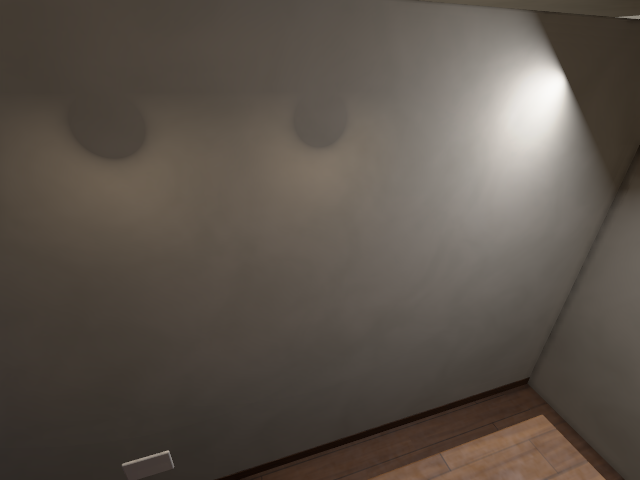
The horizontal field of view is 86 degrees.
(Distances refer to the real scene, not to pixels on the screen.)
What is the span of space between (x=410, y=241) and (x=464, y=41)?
744 millimetres

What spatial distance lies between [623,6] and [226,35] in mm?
1597

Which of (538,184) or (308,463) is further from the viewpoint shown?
(308,463)

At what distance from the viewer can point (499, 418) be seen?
222.3 cm

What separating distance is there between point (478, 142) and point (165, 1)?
44.43 inches

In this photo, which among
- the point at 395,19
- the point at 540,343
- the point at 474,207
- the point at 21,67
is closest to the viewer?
the point at 21,67

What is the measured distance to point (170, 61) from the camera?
0.890m

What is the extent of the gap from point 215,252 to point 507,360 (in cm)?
202.6

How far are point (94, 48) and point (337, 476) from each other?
2.167m

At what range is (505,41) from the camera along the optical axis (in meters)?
1.167

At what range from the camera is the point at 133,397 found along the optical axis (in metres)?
1.369

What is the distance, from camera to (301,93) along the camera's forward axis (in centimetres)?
103.2

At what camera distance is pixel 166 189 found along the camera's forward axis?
40.80 inches

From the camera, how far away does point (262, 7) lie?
89.9 cm

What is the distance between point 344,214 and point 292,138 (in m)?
0.351

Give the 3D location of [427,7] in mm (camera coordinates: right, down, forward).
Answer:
(325, -703, 1033)

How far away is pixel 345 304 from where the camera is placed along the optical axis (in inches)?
59.36

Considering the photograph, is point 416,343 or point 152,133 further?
point 416,343

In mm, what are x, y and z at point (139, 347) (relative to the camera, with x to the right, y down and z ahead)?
(-670, 399, 1268)

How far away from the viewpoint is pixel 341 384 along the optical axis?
1769 millimetres

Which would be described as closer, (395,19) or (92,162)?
(92,162)

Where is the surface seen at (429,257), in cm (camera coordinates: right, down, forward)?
(49.3, 7.9, 154.0)

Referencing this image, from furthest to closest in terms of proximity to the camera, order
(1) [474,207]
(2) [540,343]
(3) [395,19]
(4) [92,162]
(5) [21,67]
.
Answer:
(2) [540,343], (1) [474,207], (3) [395,19], (4) [92,162], (5) [21,67]
